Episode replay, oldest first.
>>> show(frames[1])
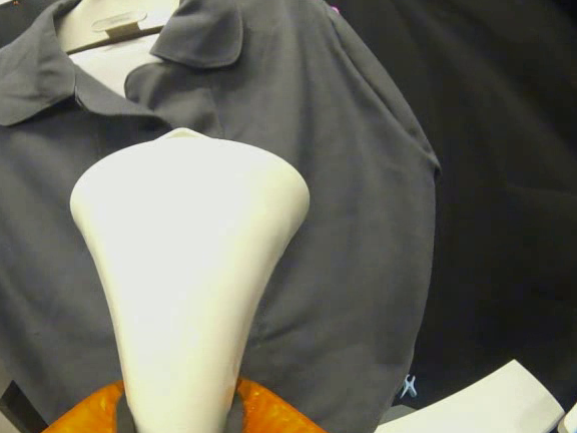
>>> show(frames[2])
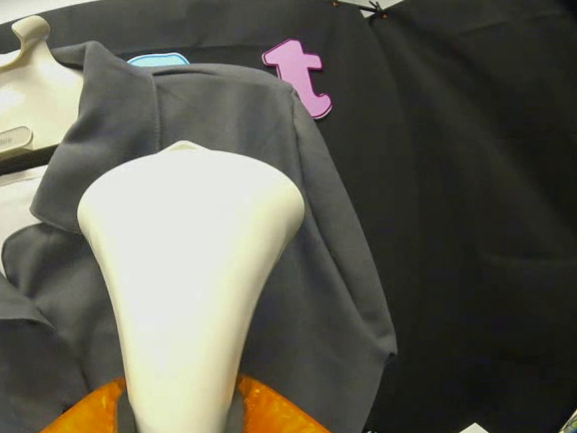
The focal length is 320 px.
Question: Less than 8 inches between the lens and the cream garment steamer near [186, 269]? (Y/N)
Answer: Y

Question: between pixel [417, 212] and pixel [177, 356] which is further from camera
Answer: Pixel [417, 212]

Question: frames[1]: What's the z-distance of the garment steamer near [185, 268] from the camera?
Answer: 3.7 inches

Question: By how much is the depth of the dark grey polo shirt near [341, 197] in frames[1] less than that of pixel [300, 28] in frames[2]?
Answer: 24.5 inches

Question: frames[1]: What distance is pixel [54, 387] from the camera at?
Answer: 7.6 inches

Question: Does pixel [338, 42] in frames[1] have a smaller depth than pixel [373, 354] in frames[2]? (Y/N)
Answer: N

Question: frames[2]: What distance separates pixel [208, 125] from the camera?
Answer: 7.0 inches

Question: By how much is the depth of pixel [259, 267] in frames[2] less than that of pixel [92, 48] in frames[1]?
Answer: 3.5 inches

